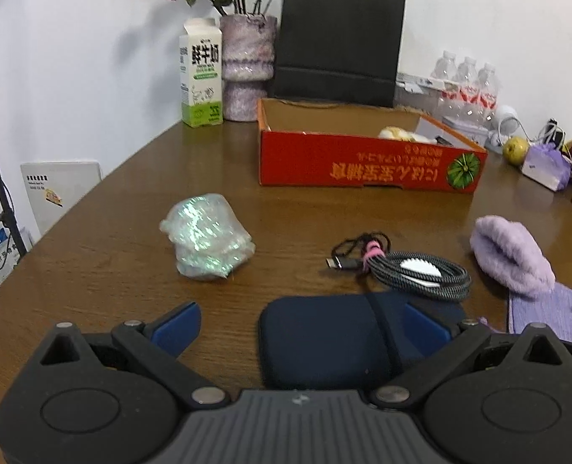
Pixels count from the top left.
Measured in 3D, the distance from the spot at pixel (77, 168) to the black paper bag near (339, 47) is 87 centimetres.
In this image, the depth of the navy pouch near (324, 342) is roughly 17 centimetres.
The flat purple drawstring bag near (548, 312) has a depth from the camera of 21 centimetres.
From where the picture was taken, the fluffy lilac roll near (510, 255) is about 23 centimetres away.
